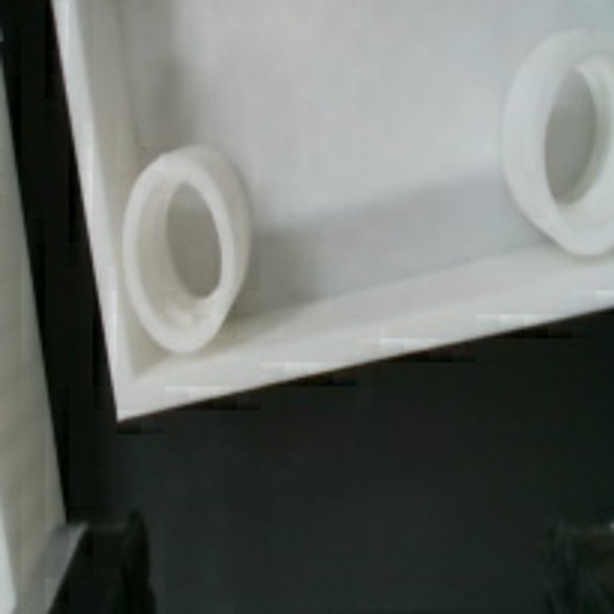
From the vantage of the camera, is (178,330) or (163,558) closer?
(178,330)

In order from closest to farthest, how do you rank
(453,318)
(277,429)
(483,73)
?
1. (453,318)
2. (483,73)
3. (277,429)

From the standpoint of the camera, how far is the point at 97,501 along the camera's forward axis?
0.178 meters

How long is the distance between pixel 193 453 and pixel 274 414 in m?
0.031

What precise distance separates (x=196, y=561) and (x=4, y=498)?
64mm

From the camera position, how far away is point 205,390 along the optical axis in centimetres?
13.4

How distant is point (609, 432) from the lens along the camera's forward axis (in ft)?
0.522

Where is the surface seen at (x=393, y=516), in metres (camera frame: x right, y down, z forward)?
(0.031, 0.042, 0.169)

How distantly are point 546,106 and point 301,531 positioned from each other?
0.369 feet

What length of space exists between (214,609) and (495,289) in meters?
0.123

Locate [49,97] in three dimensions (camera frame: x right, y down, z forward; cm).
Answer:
(-8.5, -3.9, 15.8)

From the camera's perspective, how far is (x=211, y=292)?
0.532ft

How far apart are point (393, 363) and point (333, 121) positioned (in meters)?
0.050

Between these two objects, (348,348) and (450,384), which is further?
(450,384)

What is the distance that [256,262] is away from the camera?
158 mm

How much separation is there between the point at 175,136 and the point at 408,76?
7.4 centimetres

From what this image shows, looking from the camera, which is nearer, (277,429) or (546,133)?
(546,133)

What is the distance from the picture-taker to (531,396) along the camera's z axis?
0.521ft

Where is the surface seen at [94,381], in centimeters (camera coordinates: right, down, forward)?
(-7.6, 1.5, 17.2)

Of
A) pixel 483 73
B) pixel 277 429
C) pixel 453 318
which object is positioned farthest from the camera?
pixel 277 429

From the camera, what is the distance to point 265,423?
0.169 m

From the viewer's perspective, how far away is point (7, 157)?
0.158 metres

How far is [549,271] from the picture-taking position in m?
0.125
